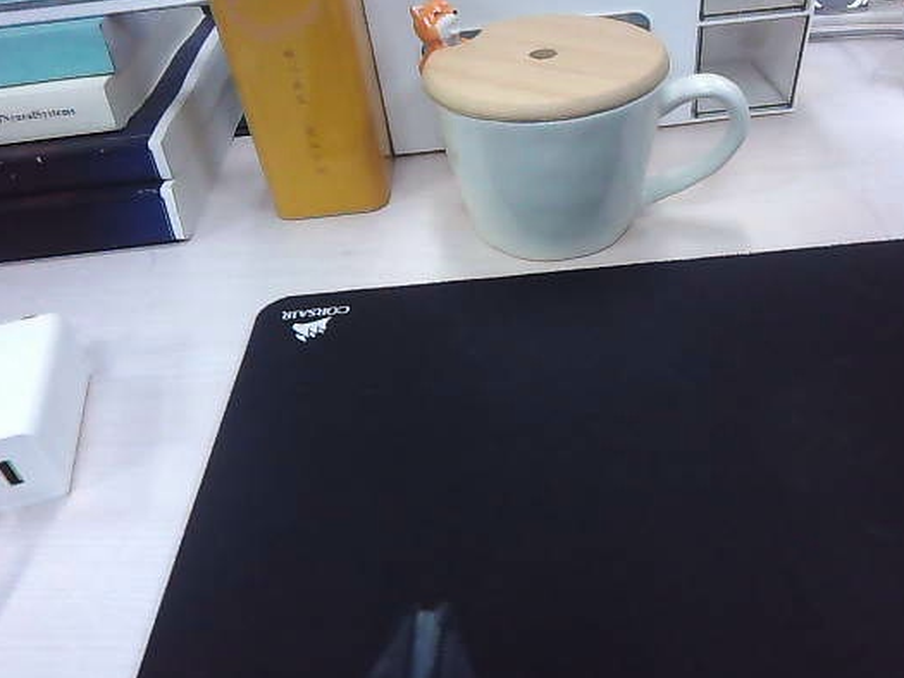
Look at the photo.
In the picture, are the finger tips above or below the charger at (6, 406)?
Below
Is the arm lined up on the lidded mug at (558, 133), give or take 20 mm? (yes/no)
No
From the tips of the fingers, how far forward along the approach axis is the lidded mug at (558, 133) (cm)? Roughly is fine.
24 cm
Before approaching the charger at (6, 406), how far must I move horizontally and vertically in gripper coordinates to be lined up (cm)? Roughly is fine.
Left: 17 cm, then down: 9 cm
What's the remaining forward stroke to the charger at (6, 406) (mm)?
156 mm
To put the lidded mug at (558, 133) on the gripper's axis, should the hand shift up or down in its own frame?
Down
